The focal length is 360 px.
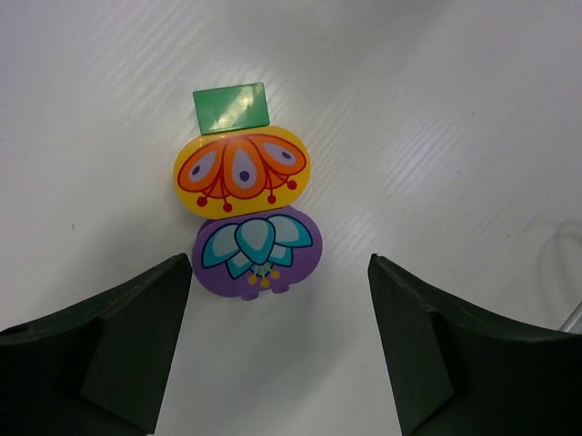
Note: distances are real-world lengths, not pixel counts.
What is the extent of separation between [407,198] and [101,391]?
0.598 feet

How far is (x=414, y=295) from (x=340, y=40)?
0.501 feet

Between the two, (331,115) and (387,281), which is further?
(331,115)

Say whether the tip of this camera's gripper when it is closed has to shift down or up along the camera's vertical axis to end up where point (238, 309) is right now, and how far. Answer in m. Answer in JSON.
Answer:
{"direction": "down", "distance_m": 0.033}

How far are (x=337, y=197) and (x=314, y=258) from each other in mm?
46

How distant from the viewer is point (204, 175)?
6.27 inches

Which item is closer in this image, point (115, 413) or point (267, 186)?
point (115, 413)

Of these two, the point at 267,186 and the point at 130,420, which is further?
the point at 267,186

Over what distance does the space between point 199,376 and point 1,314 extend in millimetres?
106

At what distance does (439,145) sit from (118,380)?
0.200 m

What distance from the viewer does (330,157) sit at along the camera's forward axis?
0.201m

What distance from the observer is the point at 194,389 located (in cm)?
20.4

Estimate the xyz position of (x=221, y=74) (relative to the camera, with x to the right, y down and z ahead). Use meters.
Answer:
(-0.038, -0.075, 0.183)

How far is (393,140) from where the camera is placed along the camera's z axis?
208 millimetres

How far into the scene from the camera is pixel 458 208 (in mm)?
222

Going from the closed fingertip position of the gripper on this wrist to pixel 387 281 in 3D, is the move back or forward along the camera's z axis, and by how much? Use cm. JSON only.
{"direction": "back", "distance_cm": 2.9}

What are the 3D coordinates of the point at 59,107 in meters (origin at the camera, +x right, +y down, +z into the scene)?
(-0.114, -0.054, 0.171)

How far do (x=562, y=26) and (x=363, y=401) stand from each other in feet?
0.877

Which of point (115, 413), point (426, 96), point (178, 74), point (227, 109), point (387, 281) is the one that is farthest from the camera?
point (426, 96)

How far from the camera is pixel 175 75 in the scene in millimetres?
179

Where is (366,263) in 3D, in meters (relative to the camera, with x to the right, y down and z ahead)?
(0.043, 0.027, 0.215)

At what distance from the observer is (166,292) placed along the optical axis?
123 millimetres

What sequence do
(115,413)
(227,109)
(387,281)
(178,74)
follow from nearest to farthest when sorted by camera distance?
(115,413), (387,281), (227,109), (178,74)

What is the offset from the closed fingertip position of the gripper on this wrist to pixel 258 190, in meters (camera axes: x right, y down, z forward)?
(-0.010, -0.032, 0.016)

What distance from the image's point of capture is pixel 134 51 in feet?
0.570

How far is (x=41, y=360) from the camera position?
0.205 feet

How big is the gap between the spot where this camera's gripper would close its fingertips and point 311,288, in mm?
67
